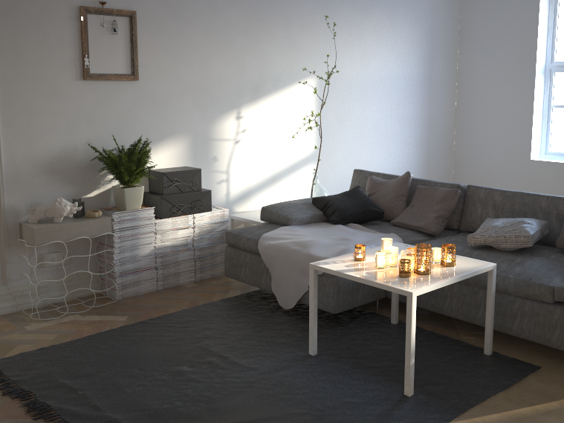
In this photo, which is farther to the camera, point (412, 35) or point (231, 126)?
point (412, 35)

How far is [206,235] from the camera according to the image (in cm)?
488

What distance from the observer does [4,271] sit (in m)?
4.22

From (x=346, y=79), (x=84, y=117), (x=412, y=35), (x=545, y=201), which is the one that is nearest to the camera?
(x=545, y=201)

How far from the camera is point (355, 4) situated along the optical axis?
19.4 feet

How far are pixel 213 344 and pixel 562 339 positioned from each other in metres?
1.84

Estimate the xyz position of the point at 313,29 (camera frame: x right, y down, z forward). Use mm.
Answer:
(275, -1569, 5631)

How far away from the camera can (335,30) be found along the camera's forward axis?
580cm

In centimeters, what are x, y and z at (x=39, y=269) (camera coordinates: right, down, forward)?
(-157, 37, 436)

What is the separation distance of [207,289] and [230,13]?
2.10 metres

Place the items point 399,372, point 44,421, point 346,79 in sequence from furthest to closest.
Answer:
point 346,79 > point 399,372 > point 44,421

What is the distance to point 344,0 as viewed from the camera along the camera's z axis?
582cm

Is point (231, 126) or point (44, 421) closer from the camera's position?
point (44, 421)

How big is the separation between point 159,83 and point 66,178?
3.08 ft

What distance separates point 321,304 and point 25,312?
187 cm

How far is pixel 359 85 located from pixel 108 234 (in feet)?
9.29

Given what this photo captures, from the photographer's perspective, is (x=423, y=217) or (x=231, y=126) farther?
(x=231, y=126)

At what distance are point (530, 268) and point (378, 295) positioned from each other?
38.7 inches

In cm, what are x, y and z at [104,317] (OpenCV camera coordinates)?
(-109, 65, 415)

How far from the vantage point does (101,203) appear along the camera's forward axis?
15.0ft

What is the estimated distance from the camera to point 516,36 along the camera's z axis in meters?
6.52

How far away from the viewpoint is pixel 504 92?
22.0 ft

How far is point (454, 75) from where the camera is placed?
7.08m
